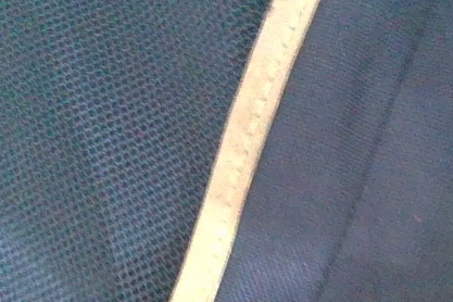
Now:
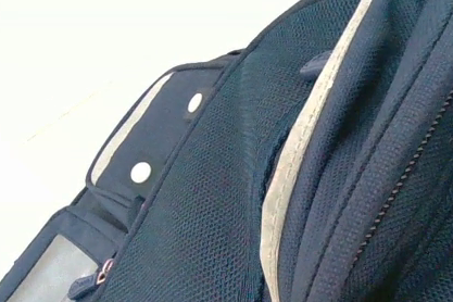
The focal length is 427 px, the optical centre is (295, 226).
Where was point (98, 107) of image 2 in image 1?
out of view
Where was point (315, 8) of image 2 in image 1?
out of view
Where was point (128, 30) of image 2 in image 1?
out of view
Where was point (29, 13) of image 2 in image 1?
out of view
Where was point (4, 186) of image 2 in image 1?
out of view
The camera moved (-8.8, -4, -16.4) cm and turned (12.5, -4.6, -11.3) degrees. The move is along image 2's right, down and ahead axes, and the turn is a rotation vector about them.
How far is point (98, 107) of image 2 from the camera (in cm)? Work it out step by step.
In image 1: out of view, so can't triangulate
Depth by eye ~ 45.8 cm
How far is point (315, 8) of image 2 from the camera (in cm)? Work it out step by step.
In image 1: out of view, so can't triangulate
Depth by eye ~ 12.6 cm
